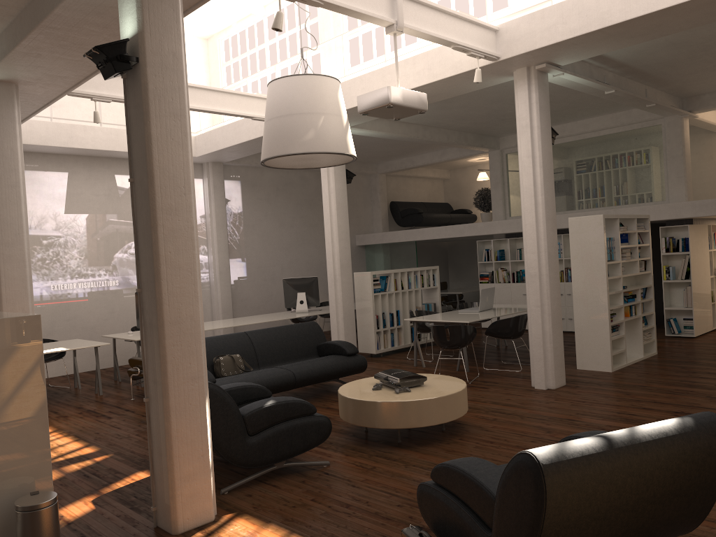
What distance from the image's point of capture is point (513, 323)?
11219 millimetres

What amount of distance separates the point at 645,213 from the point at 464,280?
9.99 metres

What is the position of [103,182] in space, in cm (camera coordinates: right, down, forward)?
(-606, -205, 1473)

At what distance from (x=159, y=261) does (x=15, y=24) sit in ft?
14.3

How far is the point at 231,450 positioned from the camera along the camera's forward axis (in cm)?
601

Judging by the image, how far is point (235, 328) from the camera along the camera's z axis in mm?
17137

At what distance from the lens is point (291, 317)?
14.4m

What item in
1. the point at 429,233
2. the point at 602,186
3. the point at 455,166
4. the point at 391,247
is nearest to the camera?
the point at 602,186

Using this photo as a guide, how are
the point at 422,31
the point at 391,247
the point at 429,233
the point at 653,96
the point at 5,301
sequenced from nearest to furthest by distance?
the point at 422,31 < the point at 5,301 < the point at 653,96 < the point at 429,233 < the point at 391,247

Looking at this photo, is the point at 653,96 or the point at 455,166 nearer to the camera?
the point at 653,96

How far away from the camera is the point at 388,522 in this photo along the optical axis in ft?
17.0

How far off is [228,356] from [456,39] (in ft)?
18.6

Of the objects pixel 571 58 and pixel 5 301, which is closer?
pixel 5 301

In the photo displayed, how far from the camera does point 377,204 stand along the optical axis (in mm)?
20848

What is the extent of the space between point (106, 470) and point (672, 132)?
526 inches

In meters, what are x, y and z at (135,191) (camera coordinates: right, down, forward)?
(-1.91, -0.66, 5.32)

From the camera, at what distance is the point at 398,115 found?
25.8 feet

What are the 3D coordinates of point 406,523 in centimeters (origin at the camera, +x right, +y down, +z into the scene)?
(40, 212, 515)

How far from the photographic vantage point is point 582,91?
1129 centimetres

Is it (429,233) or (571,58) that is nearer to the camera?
(571,58)

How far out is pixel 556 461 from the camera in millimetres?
3281

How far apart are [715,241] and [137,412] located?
1334 cm

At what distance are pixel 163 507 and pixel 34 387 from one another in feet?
4.90
